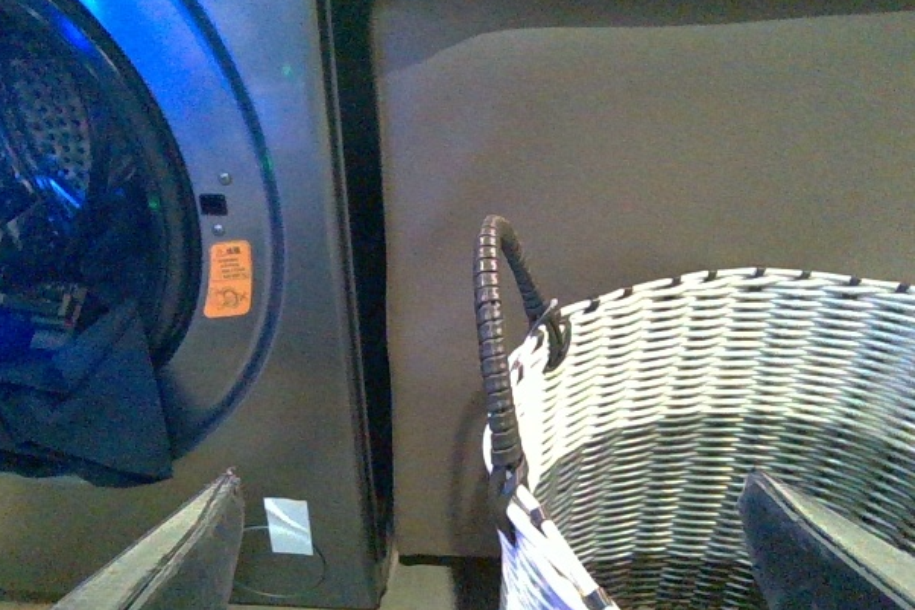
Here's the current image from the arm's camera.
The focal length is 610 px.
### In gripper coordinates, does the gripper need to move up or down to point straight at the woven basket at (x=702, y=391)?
Down.

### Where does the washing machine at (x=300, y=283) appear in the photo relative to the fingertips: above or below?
Above.

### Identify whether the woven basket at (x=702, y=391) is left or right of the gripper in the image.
Right.

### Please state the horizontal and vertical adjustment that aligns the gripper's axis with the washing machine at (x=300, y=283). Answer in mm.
Left 105 millimetres, down 112 millimetres.

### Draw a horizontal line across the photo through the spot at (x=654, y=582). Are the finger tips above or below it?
Above.

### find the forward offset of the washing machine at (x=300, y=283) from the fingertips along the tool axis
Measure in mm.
339 millimetres.

